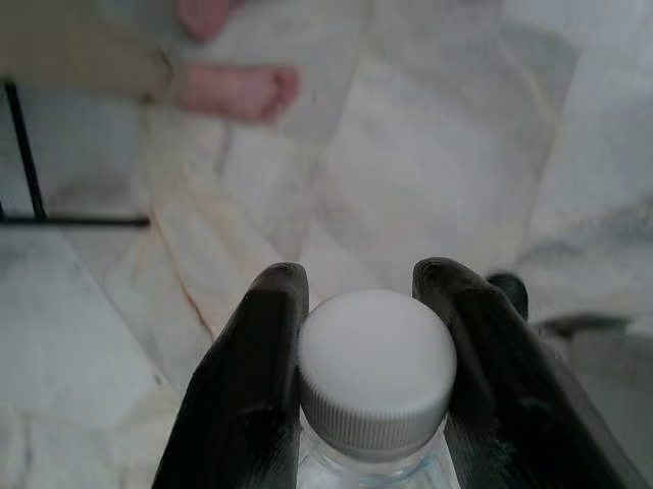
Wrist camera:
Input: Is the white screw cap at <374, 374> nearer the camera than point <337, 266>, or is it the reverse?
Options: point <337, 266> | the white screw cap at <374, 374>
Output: the white screw cap at <374, 374>
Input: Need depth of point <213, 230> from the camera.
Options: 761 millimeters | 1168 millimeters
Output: 761 millimeters
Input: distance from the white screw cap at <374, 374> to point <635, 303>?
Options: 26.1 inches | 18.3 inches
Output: 26.1 inches
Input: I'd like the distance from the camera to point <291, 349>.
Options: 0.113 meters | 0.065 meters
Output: 0.065 meters
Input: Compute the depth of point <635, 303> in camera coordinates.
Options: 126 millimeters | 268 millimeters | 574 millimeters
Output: 574 millimeters
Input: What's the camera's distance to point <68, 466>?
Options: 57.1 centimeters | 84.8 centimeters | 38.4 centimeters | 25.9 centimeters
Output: 84.8 centimeters
